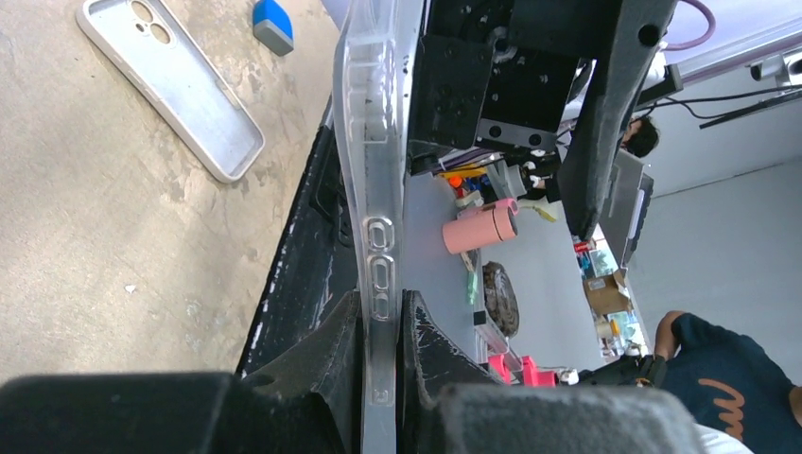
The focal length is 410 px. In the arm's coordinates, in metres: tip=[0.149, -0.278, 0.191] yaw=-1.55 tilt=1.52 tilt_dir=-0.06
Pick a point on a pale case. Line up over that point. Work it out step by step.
Pale case: at (175, 85)
Where the gripper would land: (96, 376)
Gap right in the picture ≈ -0.042 m (measured in the arm's xy plane; from this camera angle, the point appears right of the landing spot)
Gap up in the picture ≈ 0.214 m
Picture right, in the arm's axes = (cos(yaw), sin(yaw)) = (cos(-1.55), sin(-1.55)) = (0.021, -1.000)
Picture up, in the arm's axes = (-sin(yaw), cos(yaw)) = (1.000, 0.021)
Move = gap right × picture right + gap up × picture up = -0.042 × (0.021, -1.000) + 0.214 × (1.000, 0.021) = (0.213, 0.046) m
Target = tip + move = (0.149, -0.278) + (0.213, 0.046) = (0.362, -0.232) m
Distance to move = √(0.213² + 0.046²) = 0.218 m
Already lined up (within 0.02 m)? 0.218 ≥ 0.02, so no
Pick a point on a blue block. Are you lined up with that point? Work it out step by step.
Blue block: at (273, 26)
Where the gripper would land: (96, 376)
Gap right in the picture ≈ 0.005 m
Gap up in the picture ≈ 0.373 m
Picture right, in the arm's axes = (cos(yaw), sin(yaw)) = (cos(-1.55), sin(-1.55)) = (0.021, -1.000)
Picture up, in the arm's axes = (-sin(yaw), cos(yaw)) = (1.000, 0.021)
Move = gap right × picture right + gap up × picture up = 0.005 × (0.021, -1.000) + 0.373 × (1.000, 0.021) = (0.373, 0.003) m
Target = tip + move = (0.149, -0.278) + (0.373, 0.003) = (0.522, -0.275) m
Distance to move = √(0.373² + 0.003²) = 0.373 m
Lined up (within 0.02 m)? 0.373 ≥ 0.02, so no
